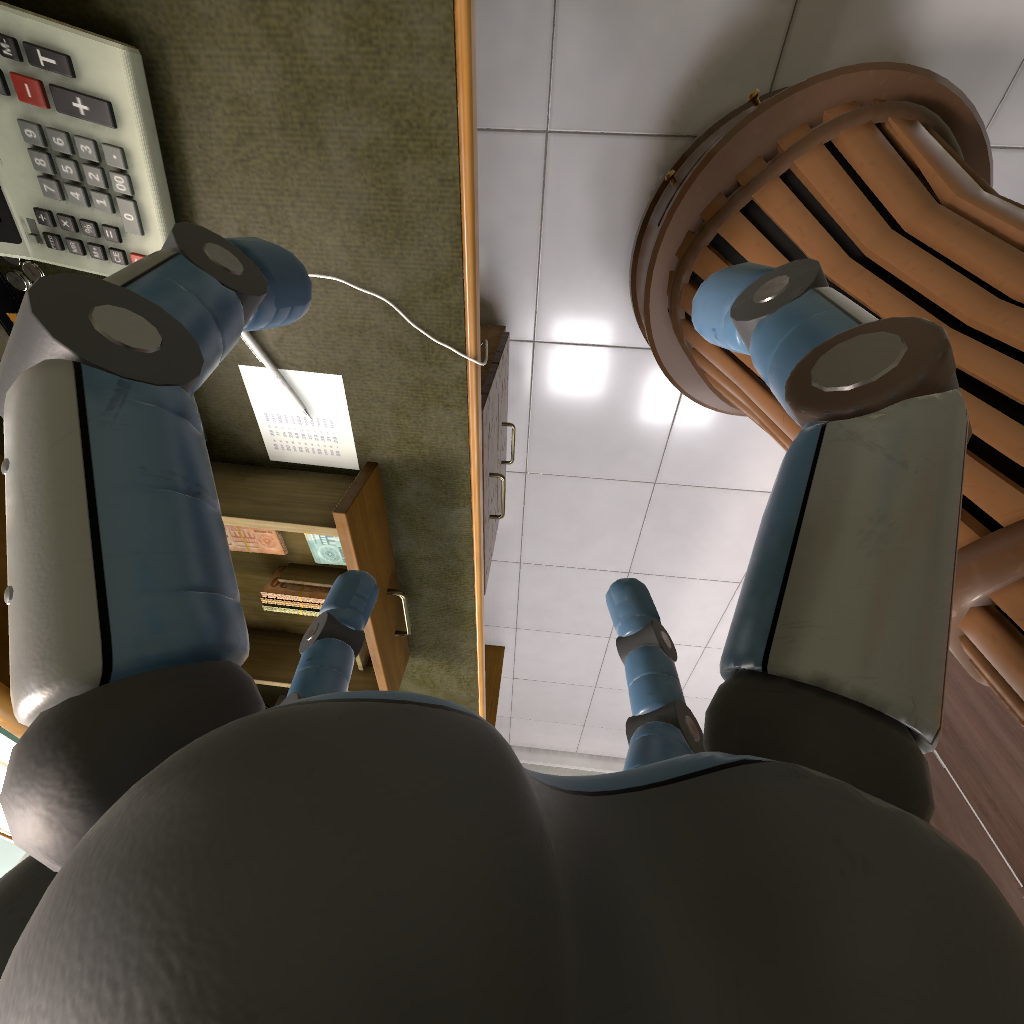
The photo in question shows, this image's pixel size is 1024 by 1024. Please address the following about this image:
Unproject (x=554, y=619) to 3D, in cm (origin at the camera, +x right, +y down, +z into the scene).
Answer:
(20.0, 50.6, 200.7)

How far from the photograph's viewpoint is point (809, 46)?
834 millimetres

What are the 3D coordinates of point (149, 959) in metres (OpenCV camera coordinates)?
(-0.019, 0.023, 0.022)

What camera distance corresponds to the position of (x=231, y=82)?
38.7 centimetres

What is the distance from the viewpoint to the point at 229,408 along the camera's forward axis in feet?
1.963

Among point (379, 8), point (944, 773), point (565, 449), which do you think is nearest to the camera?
point (379, 8)

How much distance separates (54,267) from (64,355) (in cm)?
70.3

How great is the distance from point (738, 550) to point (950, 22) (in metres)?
1.359

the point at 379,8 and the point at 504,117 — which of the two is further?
the point at 504,117

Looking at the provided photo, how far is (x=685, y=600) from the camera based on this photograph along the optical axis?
72.51 inches

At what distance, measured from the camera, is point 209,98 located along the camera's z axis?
0.395m

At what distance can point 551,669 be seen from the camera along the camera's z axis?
2.271 metres

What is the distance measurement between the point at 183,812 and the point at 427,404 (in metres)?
0.570

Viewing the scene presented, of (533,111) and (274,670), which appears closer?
(274,670)

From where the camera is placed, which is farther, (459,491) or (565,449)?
(565,449)

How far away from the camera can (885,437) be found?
0.200 ft

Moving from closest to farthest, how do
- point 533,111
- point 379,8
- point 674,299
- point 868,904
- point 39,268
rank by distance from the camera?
point 868,904 → point 379,8 → point 39,268 → point 674,299 → point 533,111

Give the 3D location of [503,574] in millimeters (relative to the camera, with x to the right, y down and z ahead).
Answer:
(-37, 271, 1849)

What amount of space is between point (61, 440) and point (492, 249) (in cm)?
123.8

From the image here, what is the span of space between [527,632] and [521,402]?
1196mm

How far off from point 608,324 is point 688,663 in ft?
5.568

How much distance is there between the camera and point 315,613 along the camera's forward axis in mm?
746

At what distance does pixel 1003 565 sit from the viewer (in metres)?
0.364
